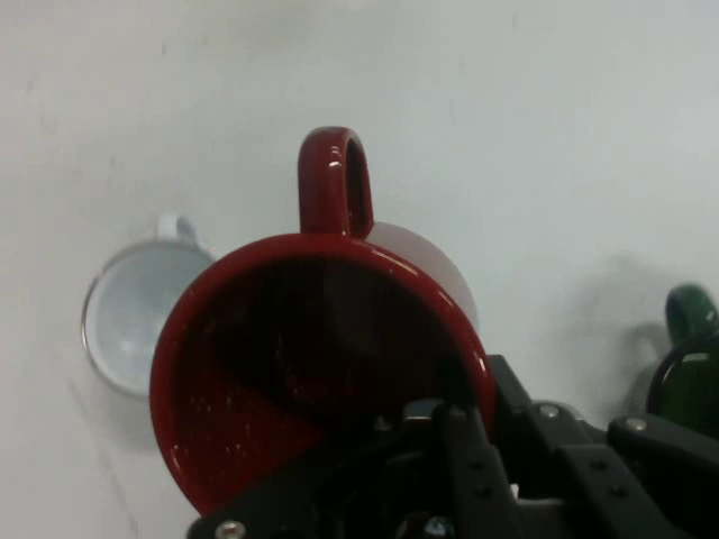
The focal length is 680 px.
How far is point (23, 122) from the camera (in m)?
0.479
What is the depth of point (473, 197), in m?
0.416
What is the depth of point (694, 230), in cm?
39.3
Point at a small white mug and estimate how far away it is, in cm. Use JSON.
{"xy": [129, 316], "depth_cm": 39.5}
